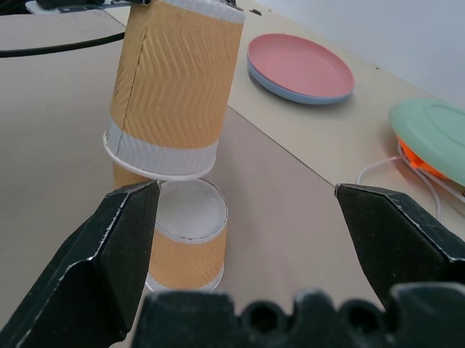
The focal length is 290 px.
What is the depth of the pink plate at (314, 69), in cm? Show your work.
Real size ≈ 19.3 cm
Opposite edges: (248, 48), (354, 83)
Size in pixels = √((354 − 248)² + (83 − 48)²) = 112 px
Depth = focal length × real size ÷ size in pixels = 290 × 19.3 ÷ 112 = 50.0 cm
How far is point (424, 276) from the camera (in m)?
0.06
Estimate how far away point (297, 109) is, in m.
0.45
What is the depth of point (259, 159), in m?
0.36
